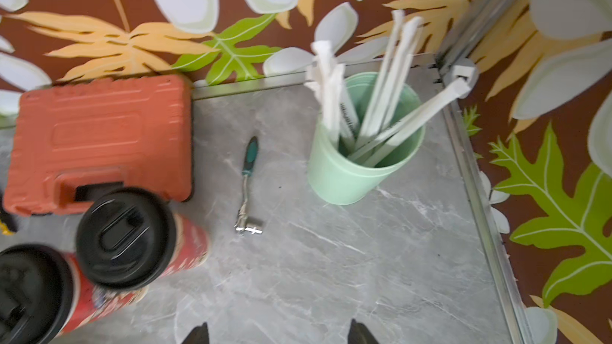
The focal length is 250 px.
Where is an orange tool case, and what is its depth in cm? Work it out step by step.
Pixel: (105, 133)
Opposite edges: (12, 151), (191, 139)
Size in the image = √((191 - 12)² + (151 - 139)²) = 179 px
Real size ≈ 26.8 cm
Depth = focal length · real size / size in the image = 250 · 26.8 / 179 = 37.4 cm
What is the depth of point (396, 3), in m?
0.369
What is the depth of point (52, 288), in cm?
21.3
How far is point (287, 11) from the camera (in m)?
0.357
